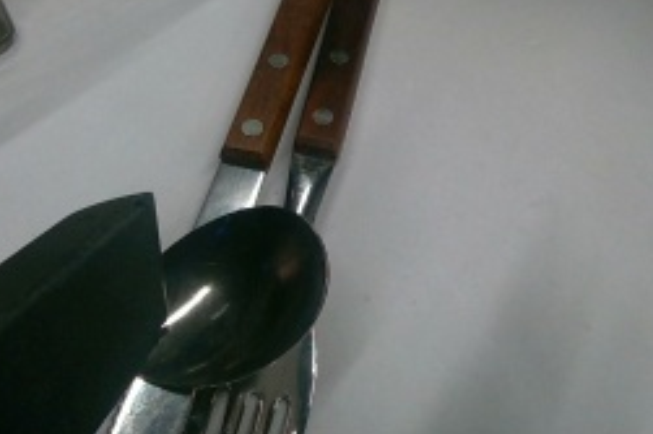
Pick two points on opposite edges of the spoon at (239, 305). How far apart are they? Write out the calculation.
Real span ≈ 3.7 cm
Edge pixels: (226, 379), (257, 208)
Span in the image = √((257 − 226)² + (379 − 208)²) = 174 px
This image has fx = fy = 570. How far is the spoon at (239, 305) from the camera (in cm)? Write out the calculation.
Depth = focal length × real span ÷ span in the image = 570 × 3.7 ÷ 174 = 12.1 cm
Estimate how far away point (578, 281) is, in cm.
15.3
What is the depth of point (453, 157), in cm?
17.4
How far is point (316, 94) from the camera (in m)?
0.168
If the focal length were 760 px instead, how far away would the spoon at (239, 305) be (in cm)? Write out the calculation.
Depth = focal length × real span ÷ span in the image = 760 × 3.7 ÷ 174 = 16.2 cm
